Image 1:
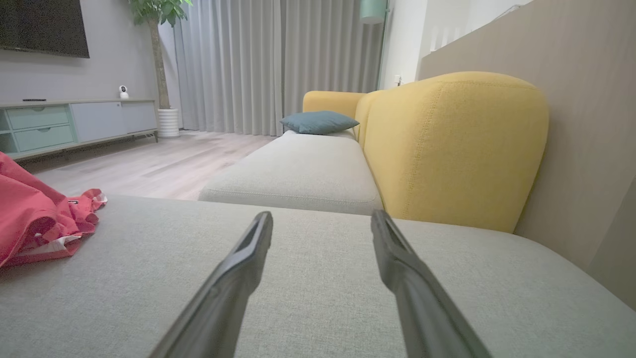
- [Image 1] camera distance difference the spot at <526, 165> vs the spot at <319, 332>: 305 millimetres.
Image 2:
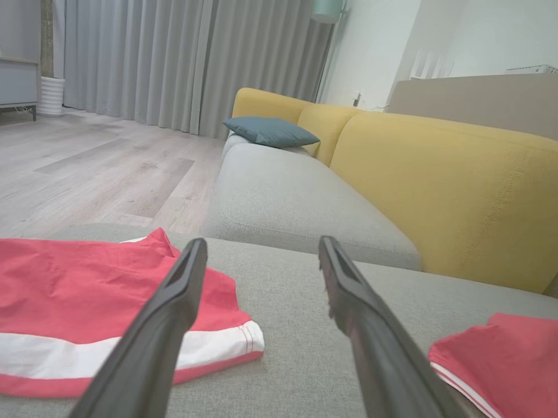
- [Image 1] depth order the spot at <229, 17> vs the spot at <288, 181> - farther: The spot at <229, 17>.
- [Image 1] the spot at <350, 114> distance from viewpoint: 2793 millimetres.
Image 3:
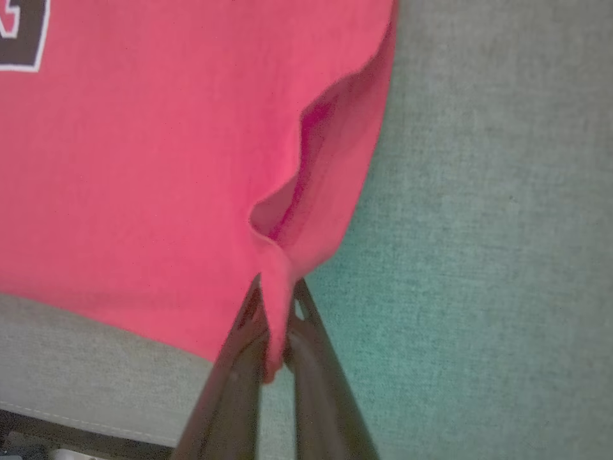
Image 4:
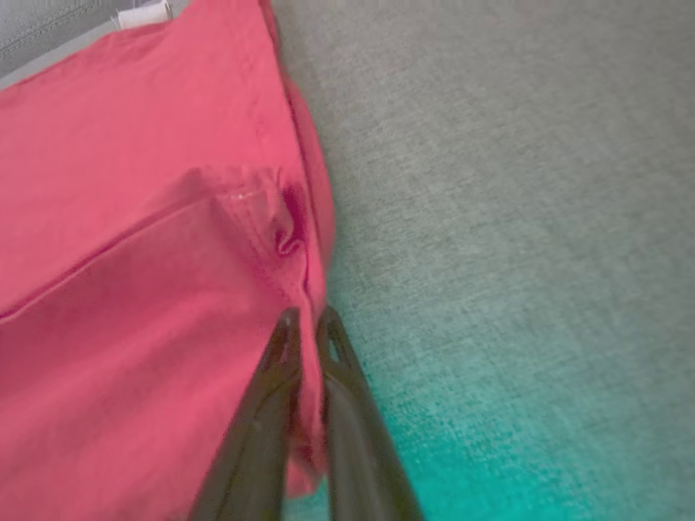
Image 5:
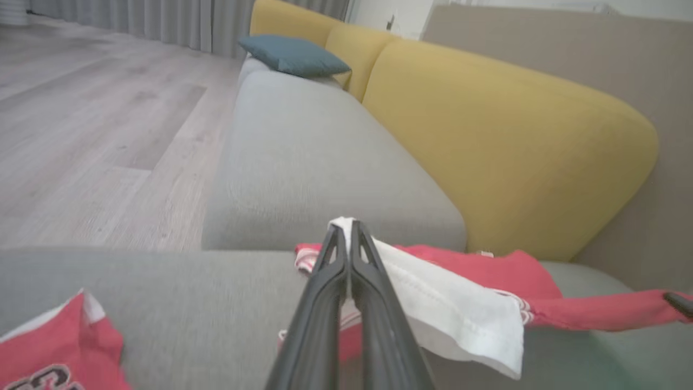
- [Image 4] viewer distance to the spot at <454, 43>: 151 millimetres.
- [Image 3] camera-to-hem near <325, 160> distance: 116 millimetres.
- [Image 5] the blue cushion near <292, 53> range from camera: 1353 millimetres.
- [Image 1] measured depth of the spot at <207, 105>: 3815 millimetres.
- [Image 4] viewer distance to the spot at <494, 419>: 91 millimetres.
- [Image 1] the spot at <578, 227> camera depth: 468 millimetres.
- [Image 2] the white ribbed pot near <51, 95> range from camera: 2604 millimetres.
